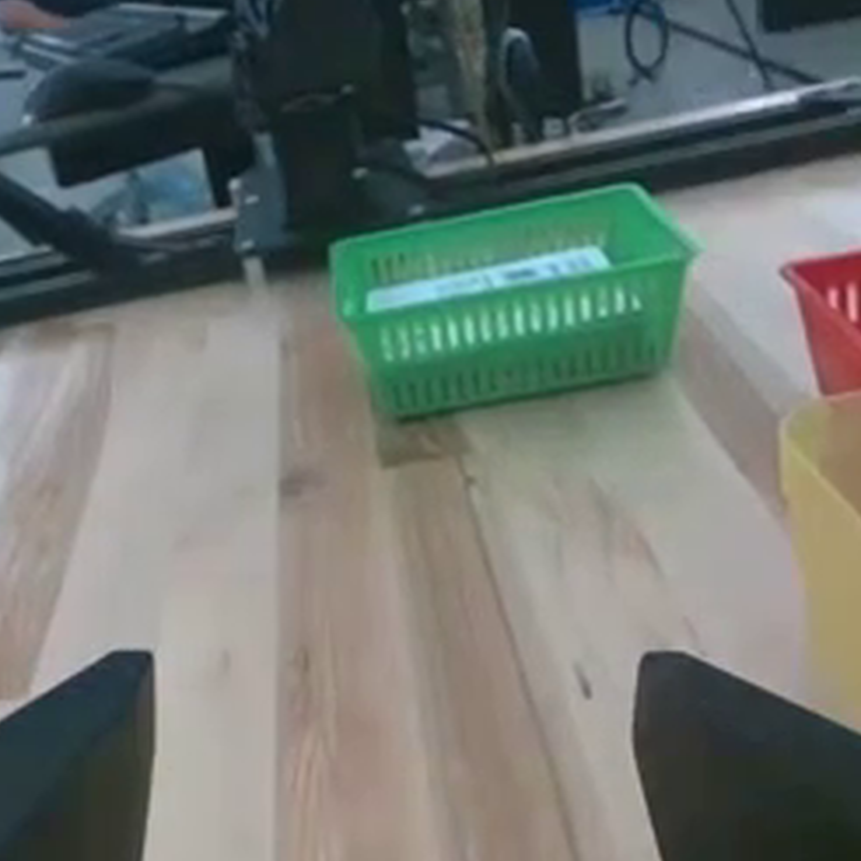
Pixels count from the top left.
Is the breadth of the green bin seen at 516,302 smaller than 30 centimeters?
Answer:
Yes.
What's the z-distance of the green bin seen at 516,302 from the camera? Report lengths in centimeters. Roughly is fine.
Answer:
47 centimeters or so.
